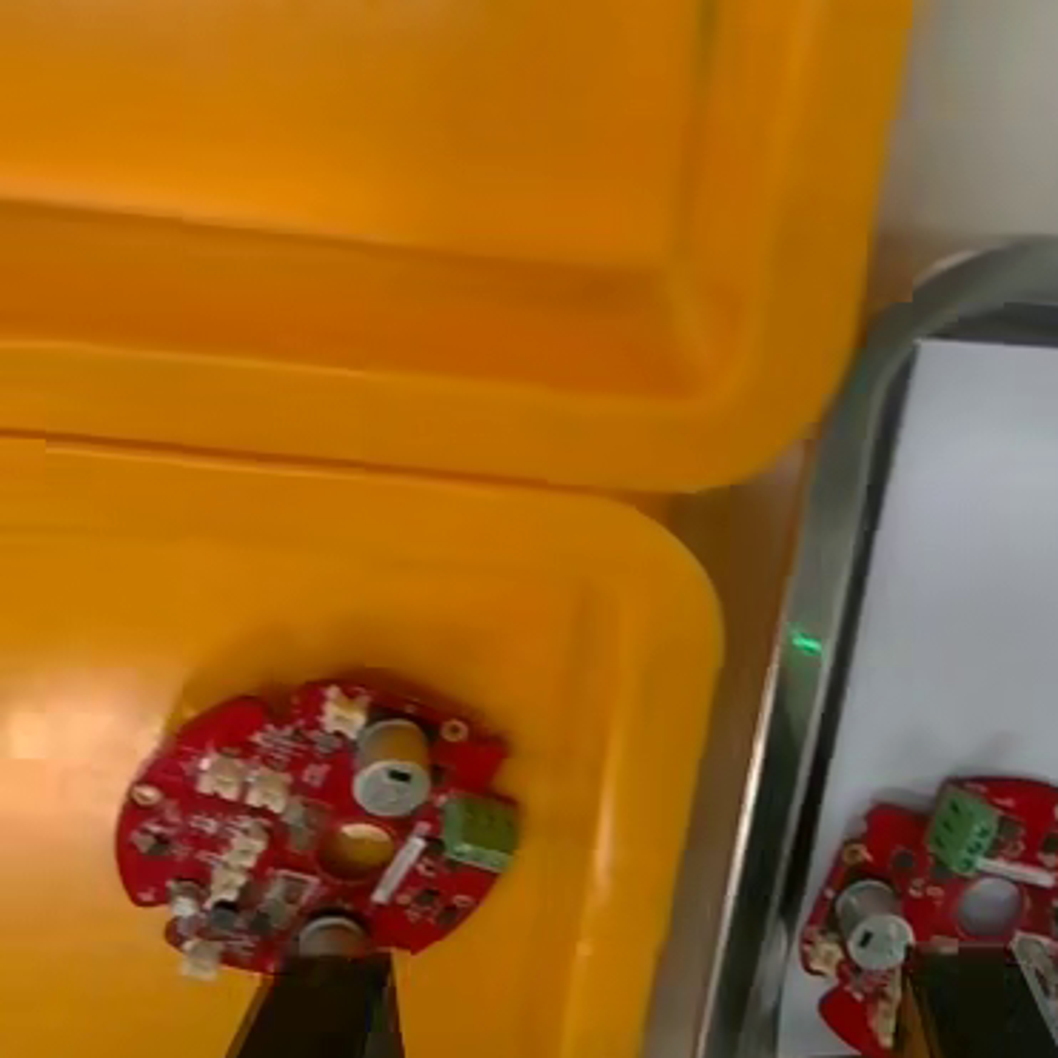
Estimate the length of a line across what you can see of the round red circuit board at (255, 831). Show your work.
Real span ≈ 8.9 cm
Edges: (118, 850), (505, 797)
Span in pixels = √((505 − 118)² + (850 − 797)²) = 391 px
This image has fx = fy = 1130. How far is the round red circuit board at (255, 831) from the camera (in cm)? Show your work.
Distance from the camera = focal length × real span ÷ span in pixels = 1130 × 8.9 ÷ 391 = 25.7 cm
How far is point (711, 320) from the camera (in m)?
0.190
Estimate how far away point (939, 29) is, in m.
0.218
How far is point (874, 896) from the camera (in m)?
0.281
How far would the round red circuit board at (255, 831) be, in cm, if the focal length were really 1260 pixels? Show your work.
Distance from the camera = focal length × real span ÷ span in pixels = 1260 × 8.9 ÷ 391 = 28.7 cm
